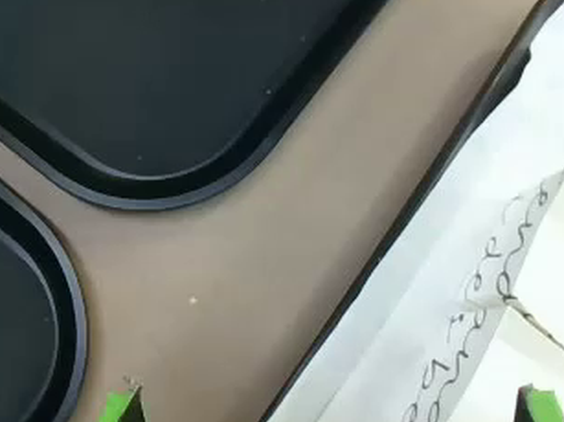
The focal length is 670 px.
Depth estimate for the spot at [173, 153], please.
About 24.8 centimetres.

Kindly provide the distance between the spot at [32, 169] and the spot at [197, 285].
About 7.7 centimetres.

What distance is the spot at [482, 57] from the camera at?
About 25.7 centimetres.

Give the depth of the spot at [309, 156] relative to the camera.
About 25.4 centimetres.

The spot at [359, 118] is how far from the camera?
About 26.0 centimetres.

distance camera the spot at [197, 285]
About 24.8 centimetres.

Checking: how far is the spot at [155, 85] from my camera right now?
About 25.3 centimetres.

distance from camera to the spot at [32, 169]?
About 24.4 centimetres.

